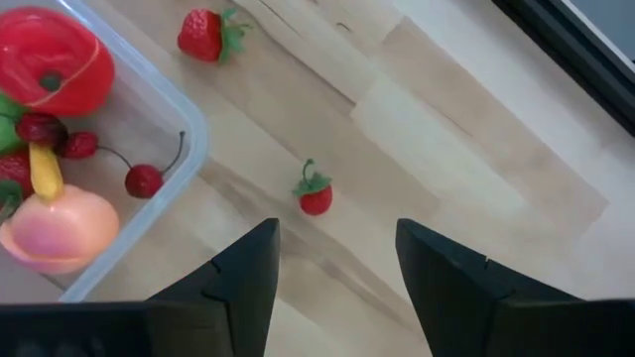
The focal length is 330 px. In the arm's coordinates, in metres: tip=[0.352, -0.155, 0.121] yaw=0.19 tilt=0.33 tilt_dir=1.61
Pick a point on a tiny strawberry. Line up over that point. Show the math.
Tiny strawberry: at (317, 193)
Going straight down, the gripper lands at: (323, 199)
Error right in the image ≈ -0.004 m
Error up in the image ≈ 0.004 m
Image right, in the arm's axes = (cos(yaw), sin(yaw)) = (cos(0.19), sin(0.19)) = (0.982, 0.189)
Image up, in the arm's axes = (-sin(yaw), cos(yaw)) = (-0.189, 0.982)
Move = error right * image right + error up * image up = -0.004 * (0.982, 0.189) + 0.004 * (-0.189, 0.982) = (-0.005, 0.003) m
New position = tip + move = (0.352, -0.155) + (-0.005, 0.003) = (0.347, -0.152) m
Length of the move = sqrt((-0.005)^2 + 0.003^2) = 0.006 m
Lined up already (within 0.02 m)? 0.006 < 0.02, so yes
